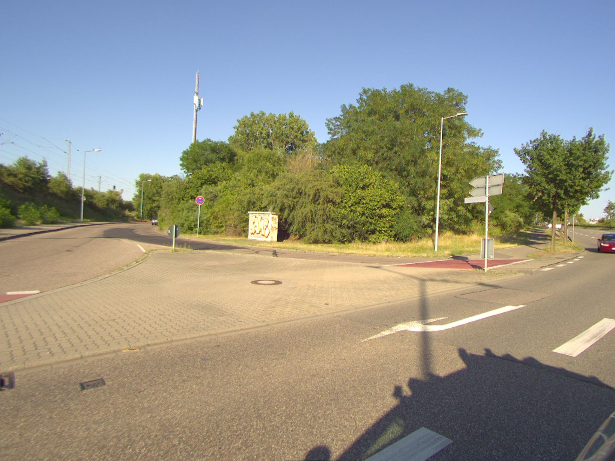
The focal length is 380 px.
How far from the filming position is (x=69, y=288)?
798cm

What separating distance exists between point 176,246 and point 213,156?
2471cm

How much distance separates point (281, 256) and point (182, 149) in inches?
1180

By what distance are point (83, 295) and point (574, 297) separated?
1034 centimetres

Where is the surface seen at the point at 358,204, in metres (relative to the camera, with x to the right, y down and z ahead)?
(3.51, -1.71, 25.94)

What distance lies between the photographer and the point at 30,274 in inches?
369

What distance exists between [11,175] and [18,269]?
41.6m

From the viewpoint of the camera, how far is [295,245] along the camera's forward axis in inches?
910

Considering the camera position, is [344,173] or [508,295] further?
[344,173]

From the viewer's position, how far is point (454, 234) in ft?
114

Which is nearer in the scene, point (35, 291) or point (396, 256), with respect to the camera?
point (35, 291)

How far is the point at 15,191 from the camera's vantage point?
41.2 metres

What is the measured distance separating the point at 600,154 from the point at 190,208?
104 feet

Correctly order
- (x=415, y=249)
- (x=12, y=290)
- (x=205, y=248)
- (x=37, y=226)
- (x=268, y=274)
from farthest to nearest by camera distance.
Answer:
(x=37, y=226)
(x=415, y=249)
(x=205, y=248)
(x=268, y=274)
(x=12, y=290)

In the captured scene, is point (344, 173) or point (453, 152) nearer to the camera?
point (344, 173)

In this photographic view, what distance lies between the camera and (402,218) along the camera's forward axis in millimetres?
27418

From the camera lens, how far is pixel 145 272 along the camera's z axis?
1032 centimetres

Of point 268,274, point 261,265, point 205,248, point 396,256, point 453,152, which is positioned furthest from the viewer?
point 453,152

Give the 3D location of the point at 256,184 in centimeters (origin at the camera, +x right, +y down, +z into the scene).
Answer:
(-466, -405, 3483)

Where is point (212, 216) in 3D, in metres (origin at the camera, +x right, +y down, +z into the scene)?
(-7.99, -1.18, 32.34)

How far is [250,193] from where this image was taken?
29839 mm

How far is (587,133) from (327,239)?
18.0 m

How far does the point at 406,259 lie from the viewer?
1837cm
